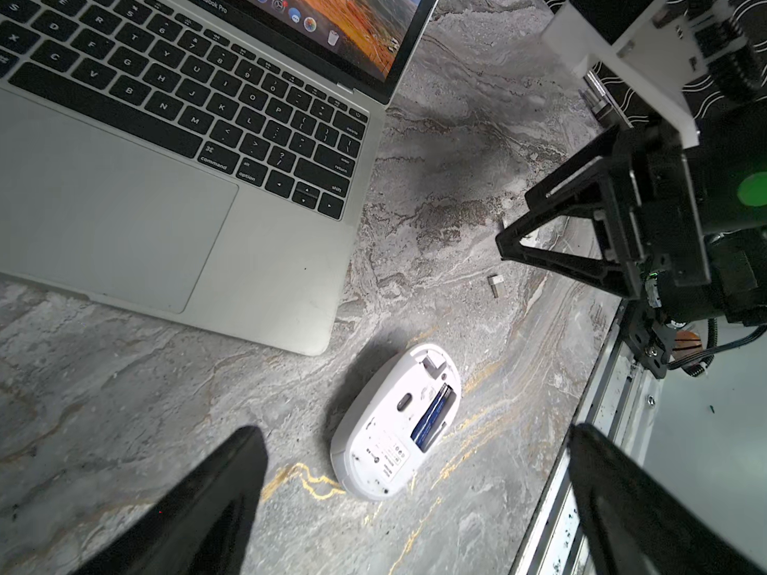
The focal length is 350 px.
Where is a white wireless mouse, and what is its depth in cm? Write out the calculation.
Position in the image: (402, 412)
Edge pixels: (360, 392), (432, 449)
Span in pixels = √((432 - 360)² + (449 - 392)²) = 92 px
Physical span ≈ 5.9 cm
Depth = focal length × physical span / span in pixels = 350 × 5.9 / 92 = 22.4 cm
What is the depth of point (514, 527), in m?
0.264
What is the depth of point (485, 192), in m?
0.361
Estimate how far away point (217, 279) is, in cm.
21.1
